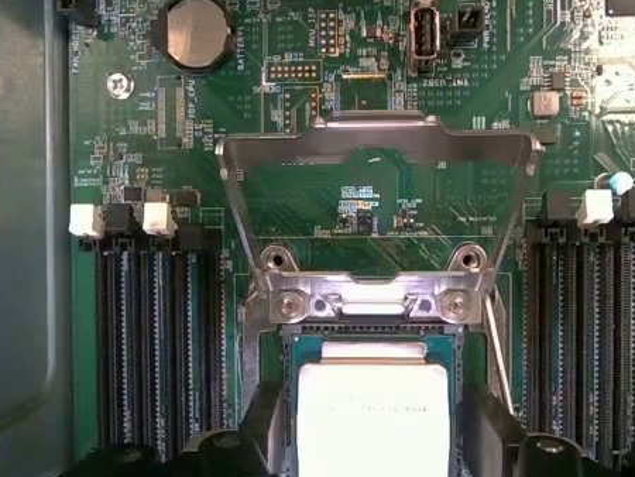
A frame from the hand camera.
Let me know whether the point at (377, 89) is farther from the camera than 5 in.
yes

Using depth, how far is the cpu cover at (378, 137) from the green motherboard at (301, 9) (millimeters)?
It's about 78 mm.

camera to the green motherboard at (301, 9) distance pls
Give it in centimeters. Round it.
Maybe 16 cm.

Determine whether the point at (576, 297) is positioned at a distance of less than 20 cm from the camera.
yes

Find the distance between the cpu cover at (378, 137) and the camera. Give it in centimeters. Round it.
I'd say 10 cm.

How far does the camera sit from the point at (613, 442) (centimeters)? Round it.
Depth: 15 cm.

